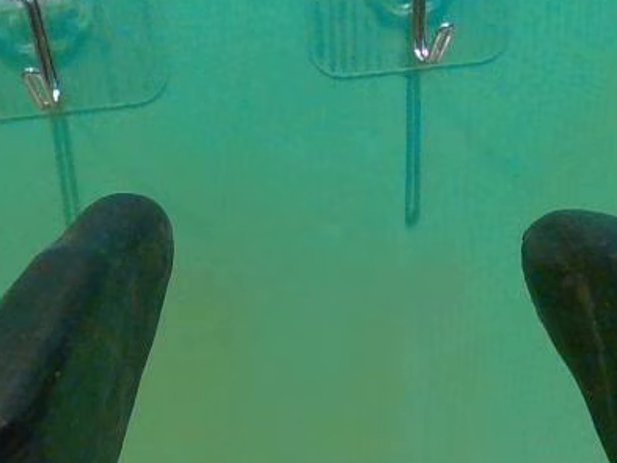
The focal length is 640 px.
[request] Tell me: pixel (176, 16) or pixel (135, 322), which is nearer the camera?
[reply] Pixel (135, 322)
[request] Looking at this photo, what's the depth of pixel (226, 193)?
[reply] 16.7 centimetres
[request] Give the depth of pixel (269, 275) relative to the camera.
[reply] 18.2 centimetres
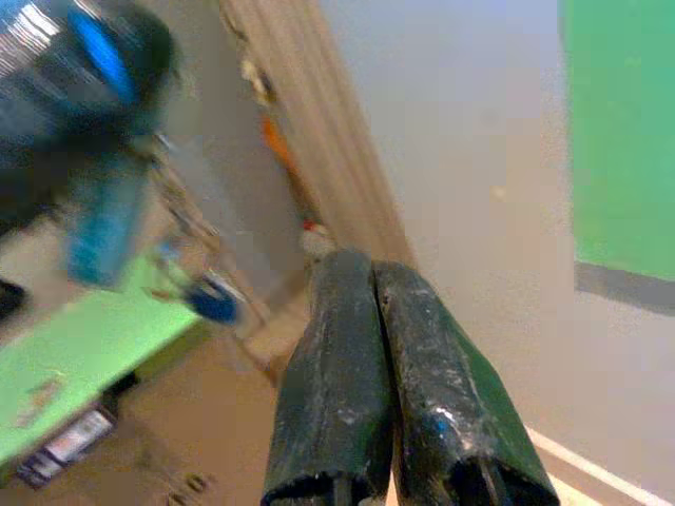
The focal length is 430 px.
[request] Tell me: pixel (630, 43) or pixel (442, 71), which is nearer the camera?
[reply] Pixel (630, 43)
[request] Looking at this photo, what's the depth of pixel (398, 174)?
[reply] 57.1 centimetres
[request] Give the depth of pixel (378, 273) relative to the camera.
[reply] 8.5 centimetres
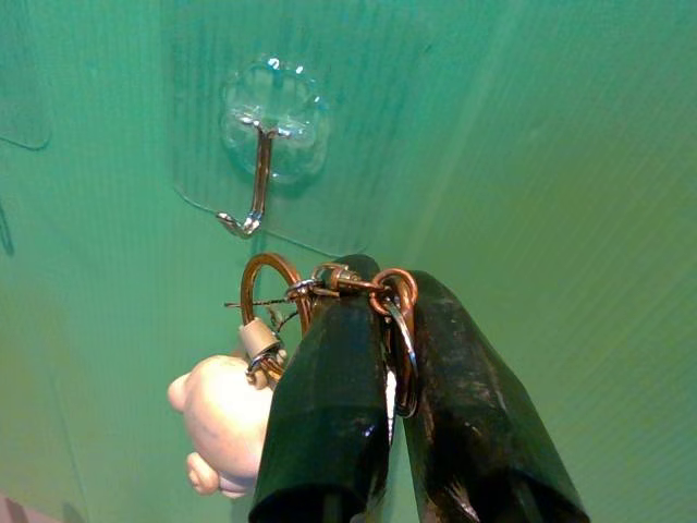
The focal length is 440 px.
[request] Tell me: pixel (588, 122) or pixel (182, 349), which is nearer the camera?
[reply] Pixel (588, 122)
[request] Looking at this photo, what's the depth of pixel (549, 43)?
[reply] 9.0 centimetres
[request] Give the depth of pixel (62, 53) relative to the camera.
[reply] 12.4 centimetres
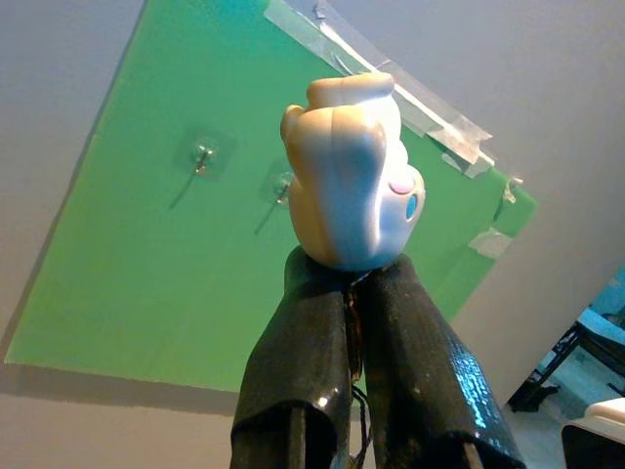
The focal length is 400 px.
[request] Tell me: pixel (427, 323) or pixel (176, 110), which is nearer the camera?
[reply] Pixel (427, 323)
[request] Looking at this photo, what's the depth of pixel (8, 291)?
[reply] 39.0 centimetres
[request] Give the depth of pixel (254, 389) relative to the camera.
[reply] 6.1 centimetres
